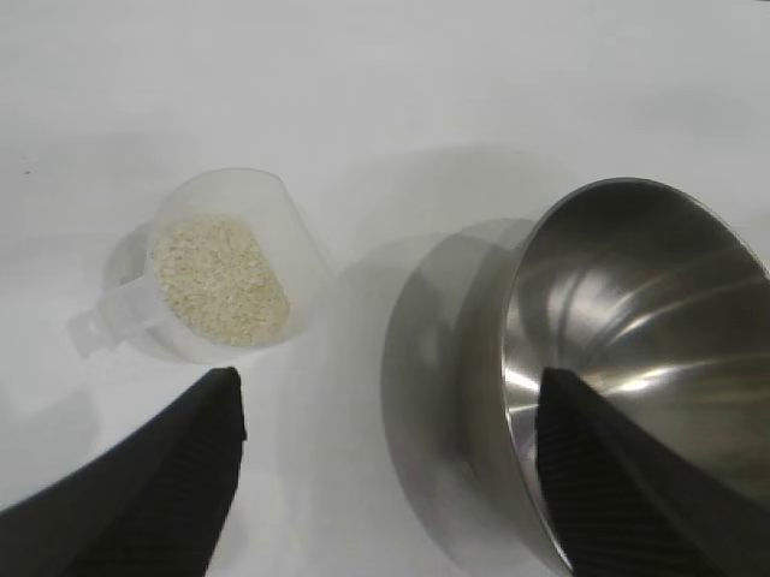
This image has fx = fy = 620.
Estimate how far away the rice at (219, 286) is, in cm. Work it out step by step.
True size ≈ 5.8 cm
Opposite edges: (186, 223), (250, 344)
Size in the image = sqrt((250 - 186)^2 + (344 - 223)^2) = 137 px
Distance from the camera = focal length * true size / size in the image = 620 * 5.8 / 137 = 26.2 cm
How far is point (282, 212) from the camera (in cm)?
26.3
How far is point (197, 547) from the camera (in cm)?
9.8
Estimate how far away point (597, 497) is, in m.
0.094
